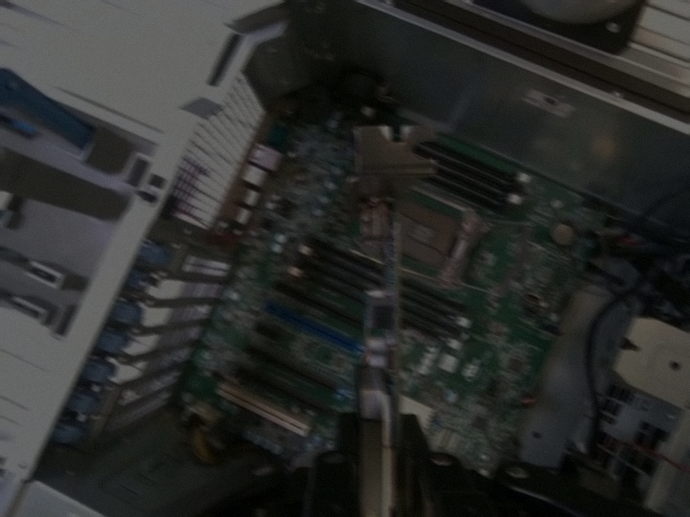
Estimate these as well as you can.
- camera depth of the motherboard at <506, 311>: 36.7 centimetres
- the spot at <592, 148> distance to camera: 29.5 centimetres
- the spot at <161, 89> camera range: 43.3 centimetres
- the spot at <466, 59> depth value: 25.6 centimetres
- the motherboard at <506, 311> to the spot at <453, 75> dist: 19.9 centimetres
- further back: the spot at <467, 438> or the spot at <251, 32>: the spot at <467, 438>
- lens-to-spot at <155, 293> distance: 27.8 centimetres
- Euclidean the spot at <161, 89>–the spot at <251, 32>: 22.0 centimetres
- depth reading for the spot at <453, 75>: 28.8 centimetres
